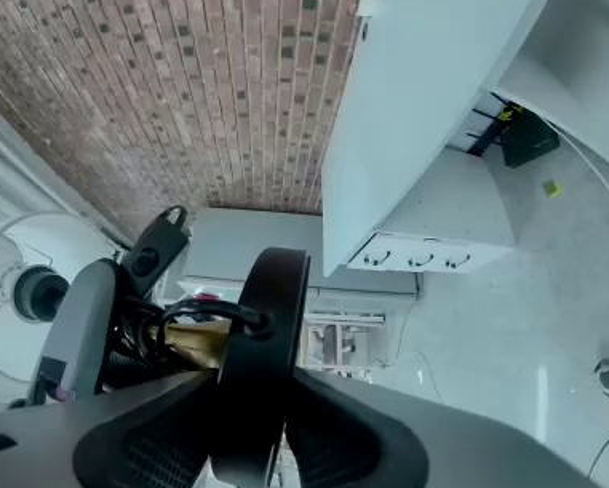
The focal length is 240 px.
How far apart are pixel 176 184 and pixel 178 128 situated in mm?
486

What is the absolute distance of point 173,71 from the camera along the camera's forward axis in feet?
2.379

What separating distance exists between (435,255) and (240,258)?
1023mm

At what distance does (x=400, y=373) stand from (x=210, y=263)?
5.030ft

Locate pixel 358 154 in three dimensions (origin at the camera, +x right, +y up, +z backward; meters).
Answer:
(0.180, 0.286, -0.769)

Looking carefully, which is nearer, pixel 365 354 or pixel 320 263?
pixel 320 263

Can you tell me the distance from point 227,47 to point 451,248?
107.4 centimetres

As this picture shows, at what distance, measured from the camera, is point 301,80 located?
835mm

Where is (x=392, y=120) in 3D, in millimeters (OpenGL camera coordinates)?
(221, 295, -559)

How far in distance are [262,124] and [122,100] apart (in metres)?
0.654

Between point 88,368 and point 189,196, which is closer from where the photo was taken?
point 88,368

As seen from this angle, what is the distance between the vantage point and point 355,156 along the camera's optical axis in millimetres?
797

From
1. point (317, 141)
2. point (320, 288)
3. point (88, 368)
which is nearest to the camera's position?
point (88, 368)

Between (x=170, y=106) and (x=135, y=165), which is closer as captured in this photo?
(x=170, y=106)

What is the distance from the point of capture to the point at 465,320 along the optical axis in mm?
1131

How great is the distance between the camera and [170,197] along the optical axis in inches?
59.10

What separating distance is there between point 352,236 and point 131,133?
1156mm

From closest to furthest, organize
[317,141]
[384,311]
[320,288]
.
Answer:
1. [317,141]
2. [320,288]
3. [384,311]

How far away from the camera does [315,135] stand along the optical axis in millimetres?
1090

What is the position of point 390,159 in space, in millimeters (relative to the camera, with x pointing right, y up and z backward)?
(213, 203, -575)

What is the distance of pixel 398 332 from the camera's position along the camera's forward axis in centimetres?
174.0

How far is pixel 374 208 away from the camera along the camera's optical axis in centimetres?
65.1

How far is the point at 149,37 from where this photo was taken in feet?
1.917
